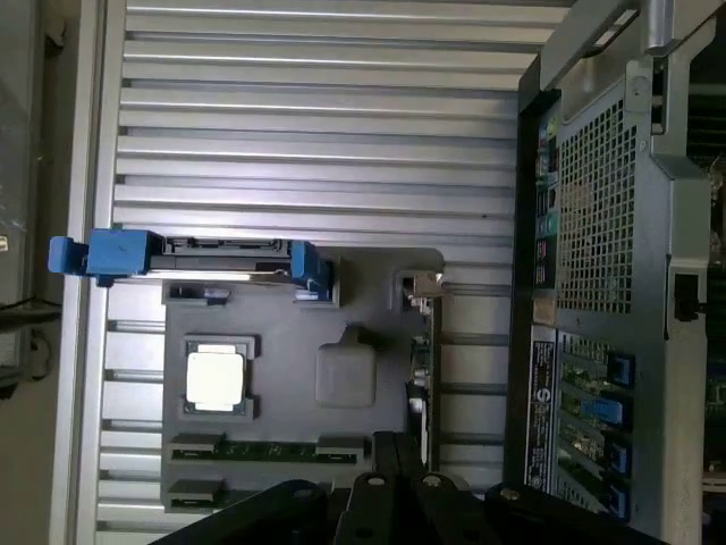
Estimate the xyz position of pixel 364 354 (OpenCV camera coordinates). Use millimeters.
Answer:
(1, 36, 211)

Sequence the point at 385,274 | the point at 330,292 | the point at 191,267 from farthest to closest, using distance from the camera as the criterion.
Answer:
the point at 385,274, the point at 330,292, the point at 191,267

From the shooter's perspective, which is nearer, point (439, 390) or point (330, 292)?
point (330, 292)

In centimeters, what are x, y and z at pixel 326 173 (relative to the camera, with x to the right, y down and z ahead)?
(-2.9, -8.5, 36.3)

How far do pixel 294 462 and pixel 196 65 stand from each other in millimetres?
325

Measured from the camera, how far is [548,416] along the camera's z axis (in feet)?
1.094

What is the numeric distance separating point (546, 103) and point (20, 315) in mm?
1270

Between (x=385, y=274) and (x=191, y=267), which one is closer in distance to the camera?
(x=191, y=267)

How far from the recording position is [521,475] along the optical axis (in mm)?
334

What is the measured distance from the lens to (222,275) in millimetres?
205

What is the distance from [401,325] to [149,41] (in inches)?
12.35

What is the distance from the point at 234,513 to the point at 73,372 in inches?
13.35

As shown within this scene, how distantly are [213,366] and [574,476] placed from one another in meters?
0.267

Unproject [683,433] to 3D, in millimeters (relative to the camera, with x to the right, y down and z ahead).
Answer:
(132, 64, 181)

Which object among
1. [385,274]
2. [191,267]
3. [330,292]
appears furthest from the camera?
[385,274]

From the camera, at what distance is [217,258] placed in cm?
20.3

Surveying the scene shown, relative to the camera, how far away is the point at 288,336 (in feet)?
1.153

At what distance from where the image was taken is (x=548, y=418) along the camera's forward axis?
0.333 meters

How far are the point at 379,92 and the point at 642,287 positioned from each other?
0.829 ft

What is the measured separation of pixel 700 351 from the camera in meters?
0.183

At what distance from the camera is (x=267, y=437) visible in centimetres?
34.8

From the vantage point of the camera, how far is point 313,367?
350 mm

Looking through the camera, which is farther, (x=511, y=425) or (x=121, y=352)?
(x=121, y=352)
